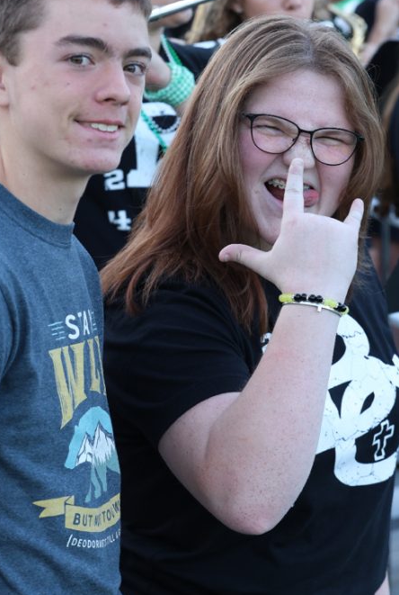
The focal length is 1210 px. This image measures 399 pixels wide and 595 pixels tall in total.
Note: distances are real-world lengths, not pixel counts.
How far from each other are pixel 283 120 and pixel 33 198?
46 centimetres

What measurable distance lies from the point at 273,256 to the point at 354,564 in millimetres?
539

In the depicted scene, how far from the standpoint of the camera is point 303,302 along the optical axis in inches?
61.3

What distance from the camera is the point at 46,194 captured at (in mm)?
1498

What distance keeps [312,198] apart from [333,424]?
0.34 m

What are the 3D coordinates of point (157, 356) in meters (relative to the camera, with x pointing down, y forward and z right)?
(0.08, 1.69, -0.06)

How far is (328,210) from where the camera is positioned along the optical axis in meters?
1.87

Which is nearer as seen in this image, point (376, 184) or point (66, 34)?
point (66, 34)

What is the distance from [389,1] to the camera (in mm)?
6232

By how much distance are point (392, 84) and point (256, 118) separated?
2.24 metres

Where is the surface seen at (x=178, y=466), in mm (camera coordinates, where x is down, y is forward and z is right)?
(229, 1645, -29)

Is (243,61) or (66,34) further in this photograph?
(243,61)

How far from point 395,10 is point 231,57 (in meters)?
4.65

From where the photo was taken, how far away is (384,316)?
2112mm

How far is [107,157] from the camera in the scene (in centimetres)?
151

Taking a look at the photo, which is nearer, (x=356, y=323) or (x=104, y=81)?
(x=104, y=81)

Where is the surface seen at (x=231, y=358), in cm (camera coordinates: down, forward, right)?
(9, 169, 4)

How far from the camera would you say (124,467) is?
5.94 feet

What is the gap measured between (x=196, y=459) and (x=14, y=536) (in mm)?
291

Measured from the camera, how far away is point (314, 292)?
1567 millimetres

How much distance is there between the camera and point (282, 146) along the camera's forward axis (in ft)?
5.86
